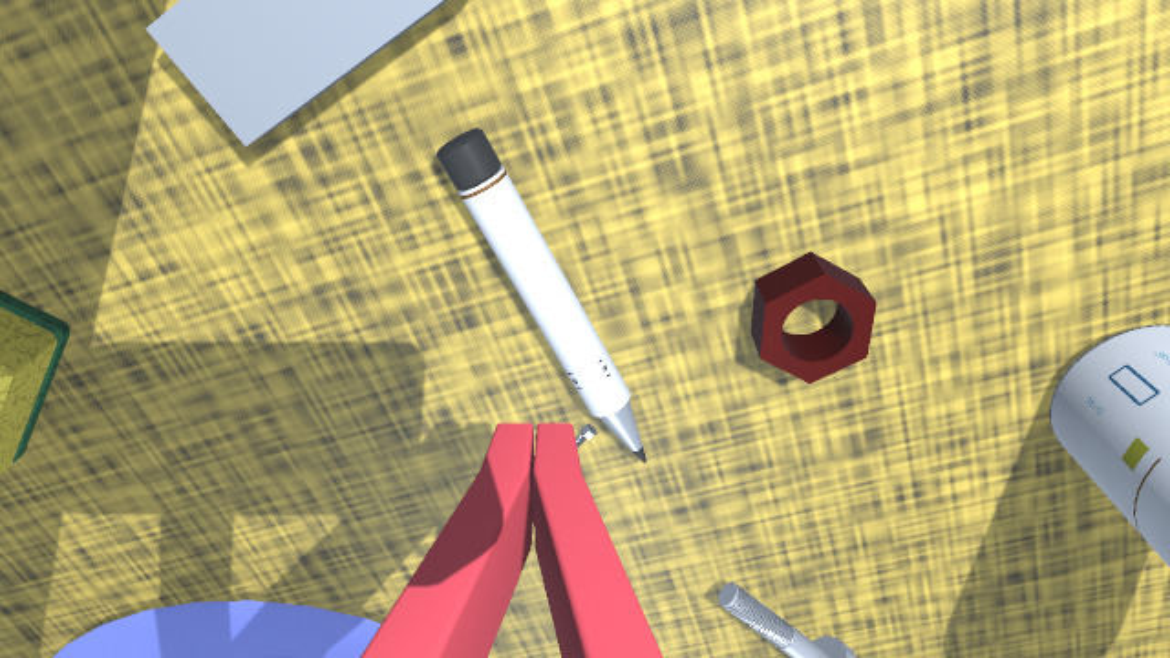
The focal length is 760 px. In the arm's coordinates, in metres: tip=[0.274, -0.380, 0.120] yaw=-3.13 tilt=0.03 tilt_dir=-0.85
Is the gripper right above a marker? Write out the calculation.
Marker: pixel (540, 280)
Spot straight below the gripper: (552, 323)
Offset right in the picture ≈ -0.004 m
Offset up in the picture ≈ 0.014 m
Picture right, in the arm's axes = (cos(yaw), sin(yaw)) = (cos(-3.13), sin(-3.13)) = (-1.000, -0.012)
Picture up, in the arm's axes = (-sin(yaw), cos(yaw)) = (0.012, -1.000)
Move = offset right × picture right + offset up × picture up = -0.004 × (-1.000, -0.012) + 0.014 × (0.012, -1.000) = (0.004, -0.014) m
New position = tip + move = (0.274, -0.380) + (0.004, -0.014) = (0.278, -0.394) m
Distance to move = √(0.004² + (-0.014)²) = 0.015 m
Lined up (within 0.02 m)? 0.015 < 0.02, so yes
